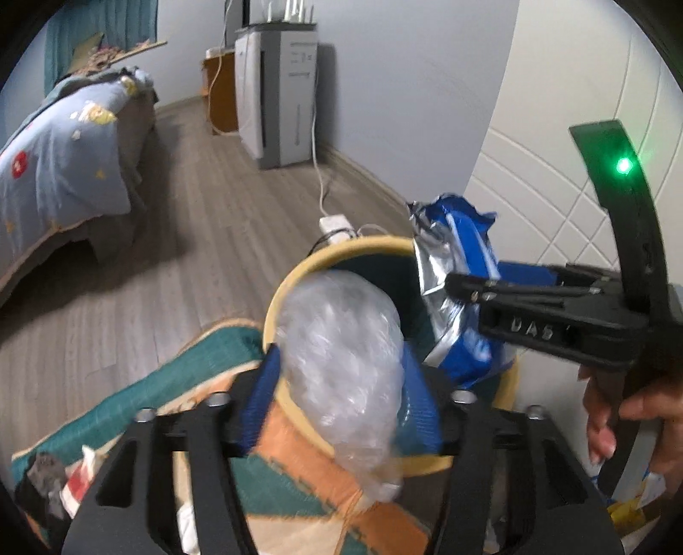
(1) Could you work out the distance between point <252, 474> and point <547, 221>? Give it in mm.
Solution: 437
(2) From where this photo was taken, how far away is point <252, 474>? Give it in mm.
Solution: 161
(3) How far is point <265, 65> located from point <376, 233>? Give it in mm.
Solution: 695
